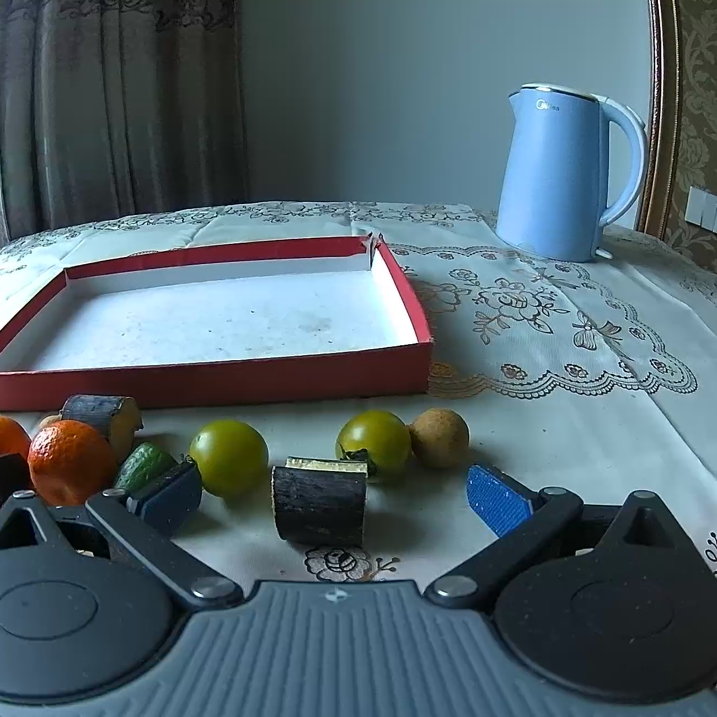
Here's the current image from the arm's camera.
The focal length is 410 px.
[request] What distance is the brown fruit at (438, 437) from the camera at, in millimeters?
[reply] 183 mm
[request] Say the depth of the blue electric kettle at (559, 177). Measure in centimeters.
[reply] 42 cm
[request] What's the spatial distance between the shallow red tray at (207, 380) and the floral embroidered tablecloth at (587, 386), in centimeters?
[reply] 25 cm
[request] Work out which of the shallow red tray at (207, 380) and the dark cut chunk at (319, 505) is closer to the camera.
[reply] the dark cut chunk
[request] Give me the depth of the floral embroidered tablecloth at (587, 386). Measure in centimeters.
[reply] 25 cm
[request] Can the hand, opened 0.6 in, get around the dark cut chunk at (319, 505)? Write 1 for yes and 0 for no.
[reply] 0
